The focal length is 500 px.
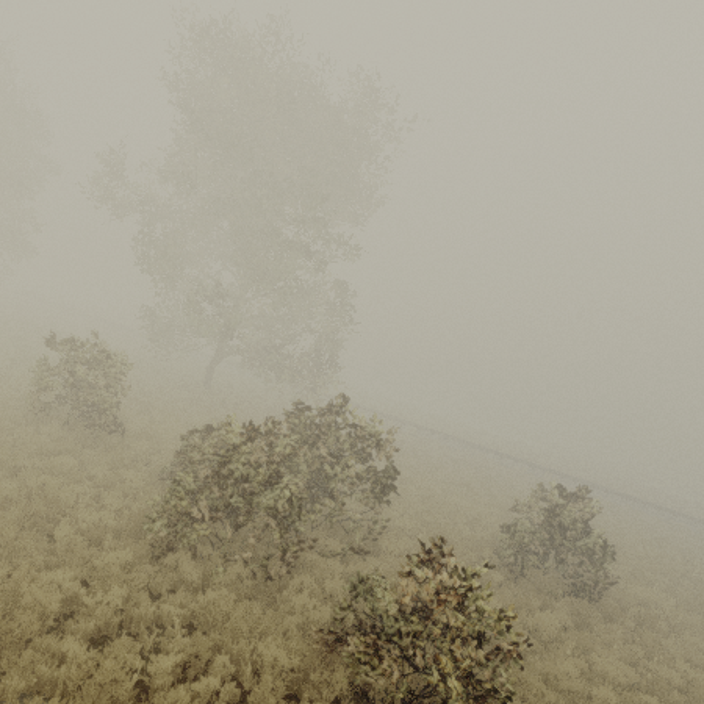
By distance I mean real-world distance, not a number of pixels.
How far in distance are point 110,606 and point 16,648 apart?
1226 millimetres

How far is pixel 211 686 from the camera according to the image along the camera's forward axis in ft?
19.6

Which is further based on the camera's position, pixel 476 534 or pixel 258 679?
pixel 476 534

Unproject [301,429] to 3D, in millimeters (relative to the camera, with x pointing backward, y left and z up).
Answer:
(-11414, 1187, -1833)

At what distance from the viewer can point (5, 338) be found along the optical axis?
83.7 feet

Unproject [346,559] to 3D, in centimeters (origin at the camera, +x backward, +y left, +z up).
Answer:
(-1136, 14, -486)

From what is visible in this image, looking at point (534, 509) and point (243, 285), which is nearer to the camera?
point (534, 509)

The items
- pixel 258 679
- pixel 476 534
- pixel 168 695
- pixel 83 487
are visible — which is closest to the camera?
pixel 168 695

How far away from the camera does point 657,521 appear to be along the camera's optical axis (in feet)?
100

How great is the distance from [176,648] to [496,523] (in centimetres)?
1439

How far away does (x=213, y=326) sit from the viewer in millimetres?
23597

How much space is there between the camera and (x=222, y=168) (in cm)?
2371

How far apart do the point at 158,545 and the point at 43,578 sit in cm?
212

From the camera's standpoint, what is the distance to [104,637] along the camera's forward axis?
6.65 metres

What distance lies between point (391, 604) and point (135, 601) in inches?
151

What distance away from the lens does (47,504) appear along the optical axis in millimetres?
9292

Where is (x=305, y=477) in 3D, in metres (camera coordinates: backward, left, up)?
(-11.06, 1.05, -2.88)

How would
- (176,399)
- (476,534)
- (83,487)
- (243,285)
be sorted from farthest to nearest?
(243,285), (176,399), (476,534), (83,487)

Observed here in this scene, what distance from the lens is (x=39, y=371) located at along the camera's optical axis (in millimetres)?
13817

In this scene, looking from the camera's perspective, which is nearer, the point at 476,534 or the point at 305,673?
the point at 305,673
